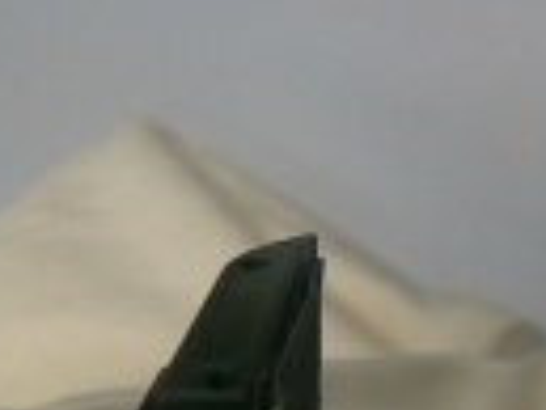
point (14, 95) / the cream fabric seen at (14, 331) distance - 0.084 meters
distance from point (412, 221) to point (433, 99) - 0.034 meters
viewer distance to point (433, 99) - 0.210 meters
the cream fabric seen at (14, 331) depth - 0.180 meters
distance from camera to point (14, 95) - 0.244 meters
